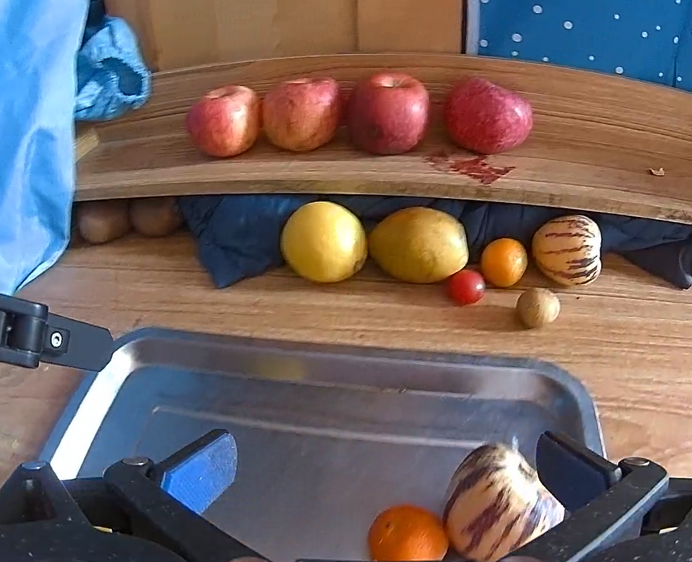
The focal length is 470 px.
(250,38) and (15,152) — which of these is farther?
(250,38)

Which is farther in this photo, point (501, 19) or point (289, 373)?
point (501, 19)

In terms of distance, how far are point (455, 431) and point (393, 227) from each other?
13.8 centimetres

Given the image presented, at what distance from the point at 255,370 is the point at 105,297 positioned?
164mm

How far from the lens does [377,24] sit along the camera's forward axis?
1.159ft

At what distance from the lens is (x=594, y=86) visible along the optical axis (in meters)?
0.331

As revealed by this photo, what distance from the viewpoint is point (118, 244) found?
0.403 meters

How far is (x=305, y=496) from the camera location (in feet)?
0.687

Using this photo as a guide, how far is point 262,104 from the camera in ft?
1.175

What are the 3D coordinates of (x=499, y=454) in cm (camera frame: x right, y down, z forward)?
(6.0, 6.9, 17.1)

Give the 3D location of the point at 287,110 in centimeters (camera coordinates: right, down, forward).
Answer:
(-4.4, -12.5, 33.0)

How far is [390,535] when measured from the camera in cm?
16.4

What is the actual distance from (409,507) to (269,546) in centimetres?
7.0

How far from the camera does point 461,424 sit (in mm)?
233

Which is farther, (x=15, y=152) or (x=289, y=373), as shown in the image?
(x=15, y=152)

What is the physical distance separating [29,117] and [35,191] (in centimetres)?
6.8

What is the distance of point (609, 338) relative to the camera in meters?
0.271
